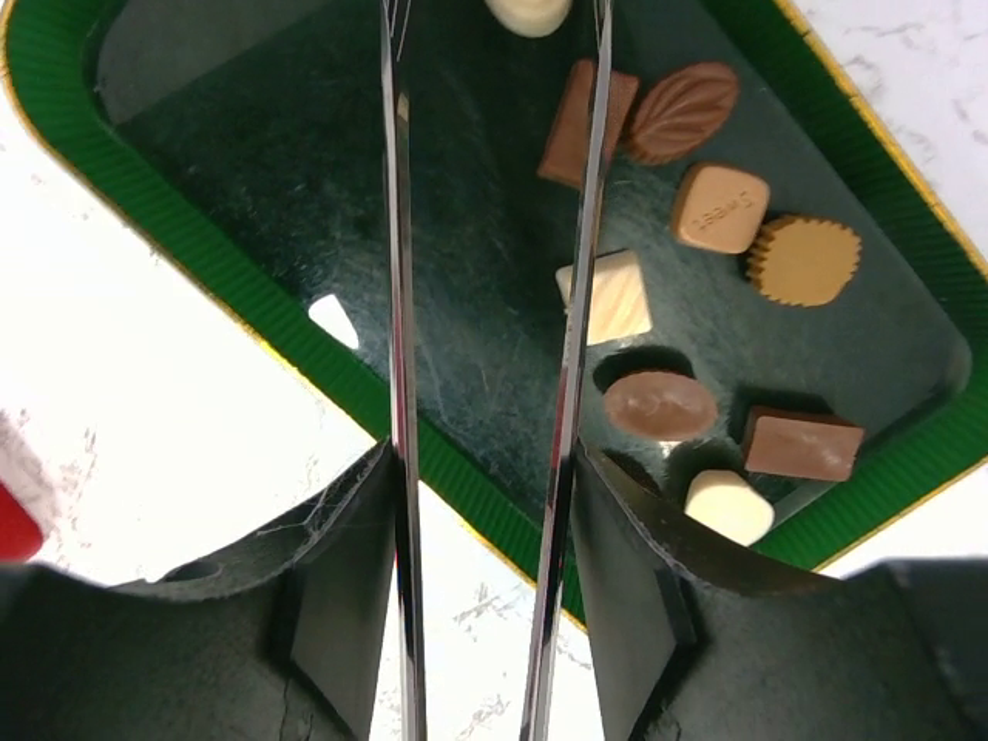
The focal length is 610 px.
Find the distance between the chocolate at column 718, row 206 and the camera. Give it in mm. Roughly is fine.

187

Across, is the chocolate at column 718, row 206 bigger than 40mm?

No.

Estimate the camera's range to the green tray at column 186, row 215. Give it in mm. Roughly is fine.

205

